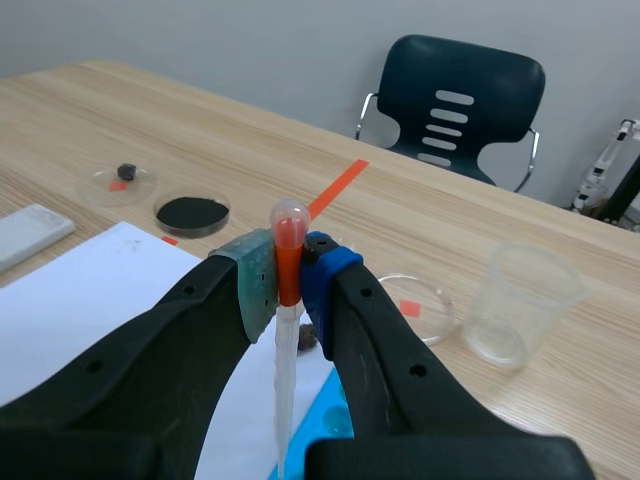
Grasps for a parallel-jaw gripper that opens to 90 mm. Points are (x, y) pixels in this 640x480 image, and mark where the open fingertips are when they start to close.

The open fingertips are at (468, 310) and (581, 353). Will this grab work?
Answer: No

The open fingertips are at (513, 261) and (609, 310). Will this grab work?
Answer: No

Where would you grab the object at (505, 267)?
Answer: [[476, 267], [572, 323]]

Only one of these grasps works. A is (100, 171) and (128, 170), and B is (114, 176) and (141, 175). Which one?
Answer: B

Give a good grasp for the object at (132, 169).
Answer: [[113, 177], [143, 175]]

